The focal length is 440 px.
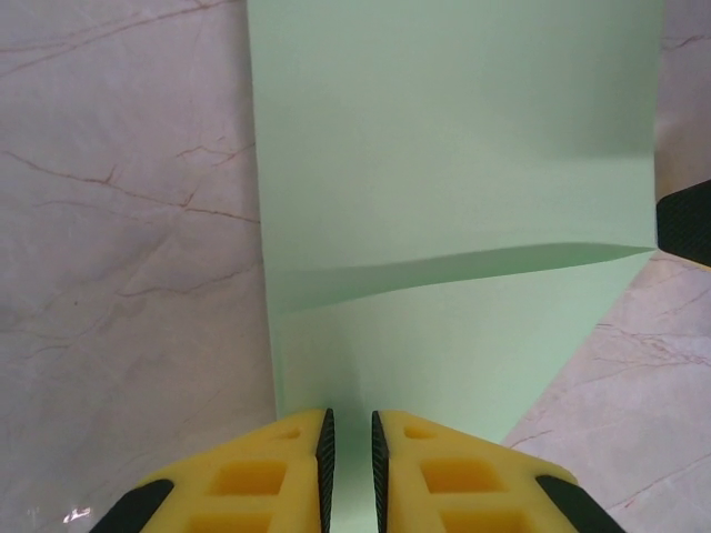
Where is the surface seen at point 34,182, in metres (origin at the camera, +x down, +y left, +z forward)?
(-0.016, 0.058, 0.079)

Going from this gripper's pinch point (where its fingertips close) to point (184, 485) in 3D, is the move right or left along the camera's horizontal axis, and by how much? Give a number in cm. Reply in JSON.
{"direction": "left", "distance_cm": 2.4}

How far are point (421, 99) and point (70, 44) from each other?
2.88 inches

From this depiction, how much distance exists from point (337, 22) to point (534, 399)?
0.379 ft

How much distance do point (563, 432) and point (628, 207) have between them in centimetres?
7.3

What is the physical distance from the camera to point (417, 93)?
0.341 feet

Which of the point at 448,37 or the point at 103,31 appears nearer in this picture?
the point at 103,31

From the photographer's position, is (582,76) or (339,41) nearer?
(339,41)

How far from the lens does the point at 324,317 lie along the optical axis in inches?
4.02

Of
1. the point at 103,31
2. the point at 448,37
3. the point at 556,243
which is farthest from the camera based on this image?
the point at 556,243

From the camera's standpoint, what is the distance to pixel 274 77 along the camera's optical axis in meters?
0.092

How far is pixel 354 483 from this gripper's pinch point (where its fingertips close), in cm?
2.5

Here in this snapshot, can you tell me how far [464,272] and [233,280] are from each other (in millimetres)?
59

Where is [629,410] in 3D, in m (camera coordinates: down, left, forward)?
(0.048, -0.095, 0.146)

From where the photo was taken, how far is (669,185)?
14.1 centimetres

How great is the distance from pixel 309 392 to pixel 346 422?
0.042 feet

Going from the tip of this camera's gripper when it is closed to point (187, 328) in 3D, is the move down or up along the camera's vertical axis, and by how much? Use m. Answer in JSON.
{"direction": "up", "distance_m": 0.022}

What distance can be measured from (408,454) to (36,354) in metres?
0.071

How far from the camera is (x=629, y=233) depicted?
13.6 centimetres

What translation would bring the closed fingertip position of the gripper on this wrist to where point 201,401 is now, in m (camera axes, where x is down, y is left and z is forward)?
(-0.006, 0.033, 0.002)

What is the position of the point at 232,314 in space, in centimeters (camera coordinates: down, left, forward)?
(1.0, 2.5, 9.5)

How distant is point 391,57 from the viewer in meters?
0.101

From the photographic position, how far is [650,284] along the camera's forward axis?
14.3cm

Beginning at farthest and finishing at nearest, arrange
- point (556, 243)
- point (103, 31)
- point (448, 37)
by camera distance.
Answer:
1. point (556, 243)
2. point (448, 37)
3. point (103, 31)

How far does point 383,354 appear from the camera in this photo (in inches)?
4.29

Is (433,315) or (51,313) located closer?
(51,313)

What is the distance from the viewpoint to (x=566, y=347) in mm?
132
